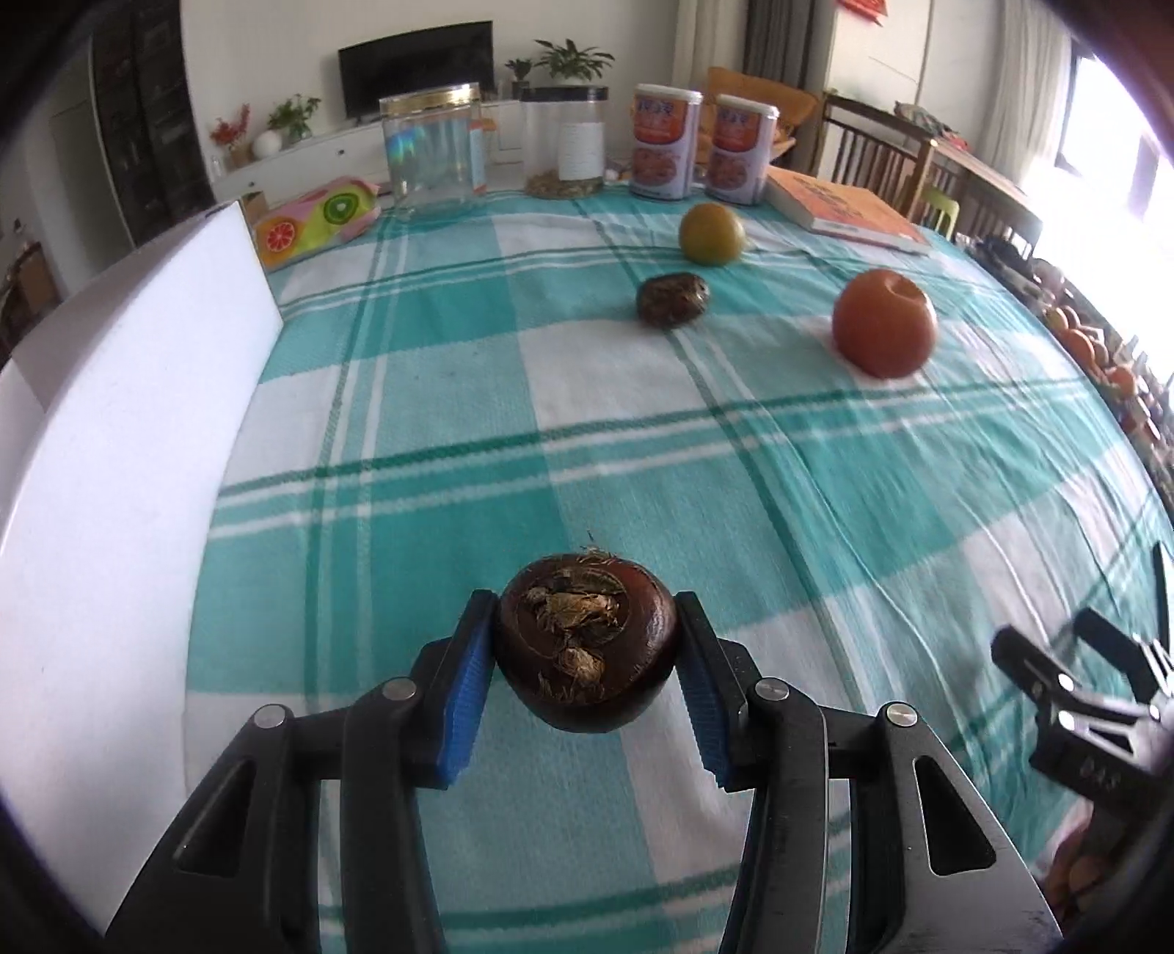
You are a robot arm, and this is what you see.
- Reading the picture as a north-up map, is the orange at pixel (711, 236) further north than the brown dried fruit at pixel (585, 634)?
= yes
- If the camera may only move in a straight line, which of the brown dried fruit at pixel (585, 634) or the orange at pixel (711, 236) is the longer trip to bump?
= the orange
